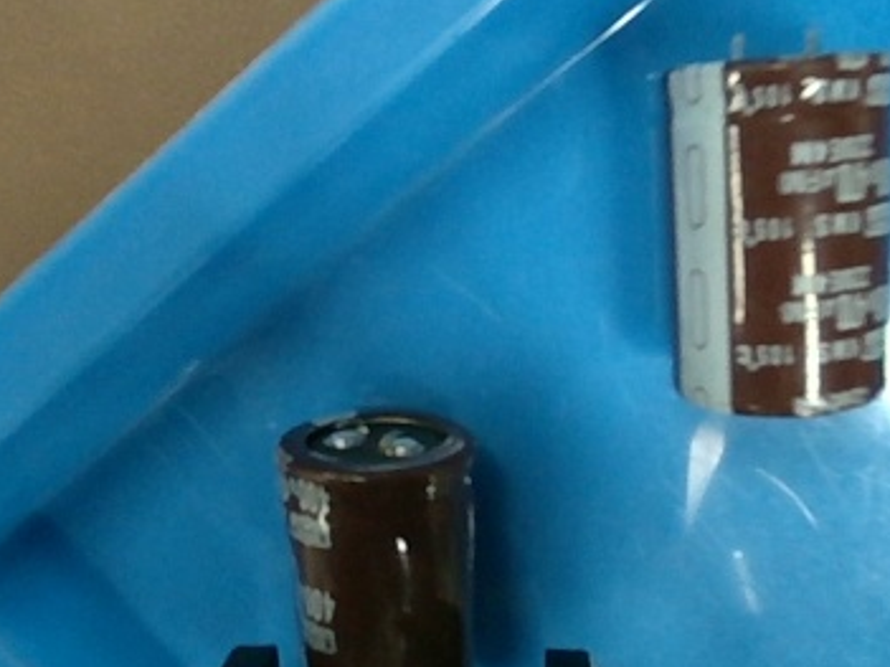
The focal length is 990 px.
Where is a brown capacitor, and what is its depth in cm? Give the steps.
Location: (384, 625)
Opposite edges: (301, 628), (471, 626)
Size in pixels = √((471 - 301)² + (628 - 626)²) = 170 px
Actual size ≈ 2.5 cm
Distance from the camera = focal length × actual size / size in pixels = 990 × 2.5 / 170 = 14.6 cm
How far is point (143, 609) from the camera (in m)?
0.174
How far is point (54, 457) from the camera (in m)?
0.152
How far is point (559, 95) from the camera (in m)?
0.146
